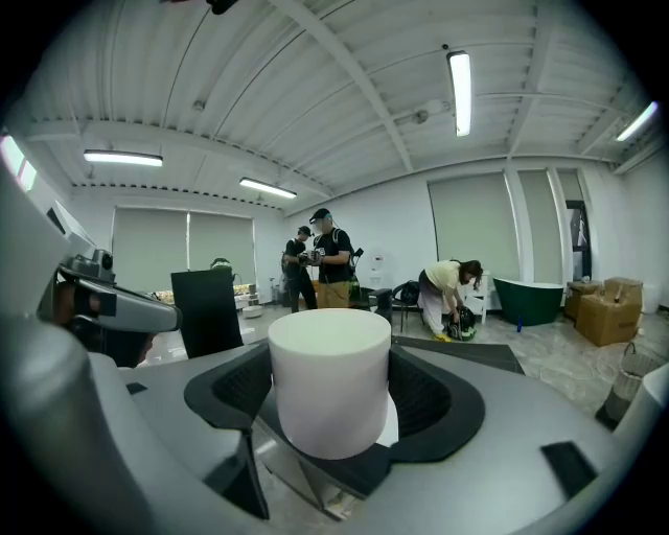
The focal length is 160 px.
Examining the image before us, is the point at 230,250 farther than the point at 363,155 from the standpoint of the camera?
Yes

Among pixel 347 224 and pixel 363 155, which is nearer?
pixel 363 155

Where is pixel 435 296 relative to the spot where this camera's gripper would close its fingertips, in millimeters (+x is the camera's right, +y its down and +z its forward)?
(1287, 297, 1635)

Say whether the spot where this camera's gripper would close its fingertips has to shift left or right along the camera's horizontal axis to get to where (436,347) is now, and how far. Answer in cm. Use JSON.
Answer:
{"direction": "right", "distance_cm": 34.3}

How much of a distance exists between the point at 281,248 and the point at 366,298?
3.40 metres

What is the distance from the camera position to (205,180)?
7.795 ft

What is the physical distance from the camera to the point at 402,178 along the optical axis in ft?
9.23

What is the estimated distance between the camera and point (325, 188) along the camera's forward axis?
3410mm

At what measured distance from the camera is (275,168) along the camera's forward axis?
2376 mm

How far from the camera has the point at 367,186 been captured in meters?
3.26

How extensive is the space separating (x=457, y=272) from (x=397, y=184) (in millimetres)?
2208

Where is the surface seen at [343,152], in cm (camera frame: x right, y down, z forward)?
(19.1, -192.2, 227.4)

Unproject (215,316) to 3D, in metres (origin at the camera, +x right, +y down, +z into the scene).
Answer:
(-0.682, 0.283, 0.790)

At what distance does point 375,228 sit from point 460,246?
5.519 feet

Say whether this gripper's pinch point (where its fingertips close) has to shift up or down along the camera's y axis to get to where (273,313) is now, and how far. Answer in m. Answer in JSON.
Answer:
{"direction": "down", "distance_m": 1.013}

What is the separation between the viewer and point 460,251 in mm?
2386

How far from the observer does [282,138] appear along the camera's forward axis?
1.82 metres

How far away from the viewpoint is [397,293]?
2.60m

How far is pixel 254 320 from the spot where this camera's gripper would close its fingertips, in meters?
3.52

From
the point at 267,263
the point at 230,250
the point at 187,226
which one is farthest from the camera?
the point at 267,263

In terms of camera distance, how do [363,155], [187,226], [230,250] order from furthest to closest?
1. [230,250]
2. [187,226]
3. [363,155]

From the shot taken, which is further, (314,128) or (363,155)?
(363,155)

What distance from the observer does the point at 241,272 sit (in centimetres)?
396.3

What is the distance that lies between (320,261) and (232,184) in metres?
2.90

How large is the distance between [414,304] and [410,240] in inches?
50.93

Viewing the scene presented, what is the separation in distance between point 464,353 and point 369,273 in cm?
298.8

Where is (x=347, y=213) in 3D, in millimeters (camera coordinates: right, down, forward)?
(367, -1273, 3580)
